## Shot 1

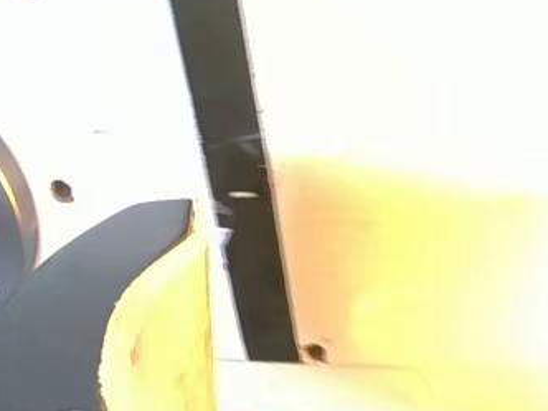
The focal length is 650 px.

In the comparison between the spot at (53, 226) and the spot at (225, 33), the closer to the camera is the spot at (225, 33).
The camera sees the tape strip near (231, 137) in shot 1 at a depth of 19cm.
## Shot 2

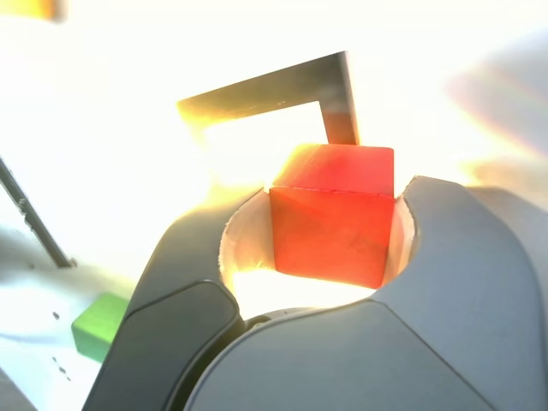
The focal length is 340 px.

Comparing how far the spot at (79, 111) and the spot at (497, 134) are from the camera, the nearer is the spot at (497, 134).
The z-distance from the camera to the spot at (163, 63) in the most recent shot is 18cm.
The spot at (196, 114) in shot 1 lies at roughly 19cm from the camera.
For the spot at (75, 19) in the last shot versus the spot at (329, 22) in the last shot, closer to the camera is the spot at (329, 22) in the last shot.
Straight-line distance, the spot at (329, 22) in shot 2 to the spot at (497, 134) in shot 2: 9cm.
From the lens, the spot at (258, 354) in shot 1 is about 23cm away.
